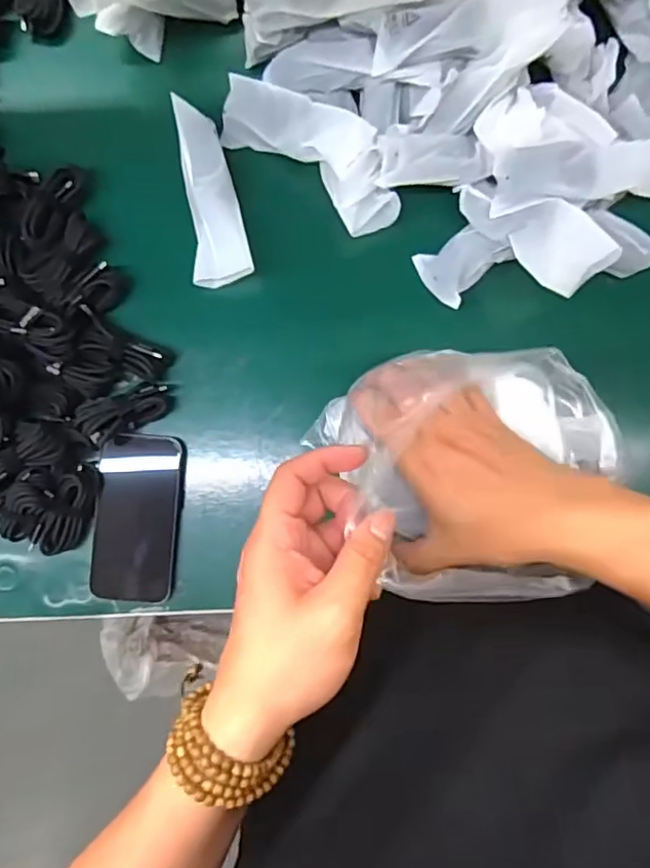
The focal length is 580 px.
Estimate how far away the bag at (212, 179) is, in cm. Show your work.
Edges: (191, 104), (212, 289)
Physical span ≈ 16.3 cm
Span in pixels = sqrt((212 - 191)^2 + (289 - 104)^2) = 186 px
Depth = focal length * physical span / span in pixels = 580 * 16.3 / 186 = 50.8 cm
